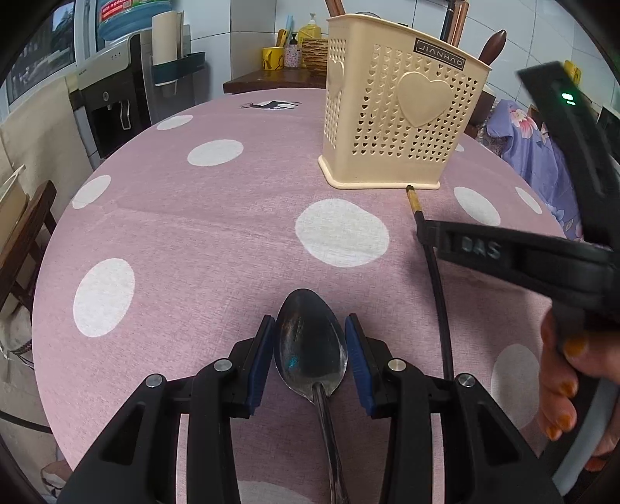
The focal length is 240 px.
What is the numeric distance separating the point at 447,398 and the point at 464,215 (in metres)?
0.207

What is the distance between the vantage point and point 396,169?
0.673 ft

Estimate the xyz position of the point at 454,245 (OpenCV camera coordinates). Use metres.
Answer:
(0.061, -0.006, 0.087)

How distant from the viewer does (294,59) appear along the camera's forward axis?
0.696m

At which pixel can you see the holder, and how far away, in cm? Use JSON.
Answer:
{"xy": [399, 124], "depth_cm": 16.4}

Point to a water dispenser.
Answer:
(116, 101)

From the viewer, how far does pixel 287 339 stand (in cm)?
11.0

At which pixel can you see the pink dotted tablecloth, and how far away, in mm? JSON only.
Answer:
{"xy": [194, 233], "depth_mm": 168}

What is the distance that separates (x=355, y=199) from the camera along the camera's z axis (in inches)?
7.96

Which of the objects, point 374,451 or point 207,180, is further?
point 207,180

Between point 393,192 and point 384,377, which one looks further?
point 393,192

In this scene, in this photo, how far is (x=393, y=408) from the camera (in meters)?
0.064

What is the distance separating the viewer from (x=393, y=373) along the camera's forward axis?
0.238ft

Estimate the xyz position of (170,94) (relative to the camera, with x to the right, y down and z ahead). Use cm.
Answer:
(-41.0, -48.6, 47.8)

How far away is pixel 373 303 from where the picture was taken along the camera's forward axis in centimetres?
14.2

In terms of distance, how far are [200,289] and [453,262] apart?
142 mm

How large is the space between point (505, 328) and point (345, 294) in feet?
0.441

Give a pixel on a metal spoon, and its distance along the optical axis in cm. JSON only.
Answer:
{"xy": [310, 341], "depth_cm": 10.8}

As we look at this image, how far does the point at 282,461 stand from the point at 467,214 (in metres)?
0.265

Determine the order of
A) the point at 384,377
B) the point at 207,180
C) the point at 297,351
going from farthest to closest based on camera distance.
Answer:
the point at 207,180
the point at 297,351
the point at 384,377

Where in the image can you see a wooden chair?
(23, 240)

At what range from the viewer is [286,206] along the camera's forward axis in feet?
0.624
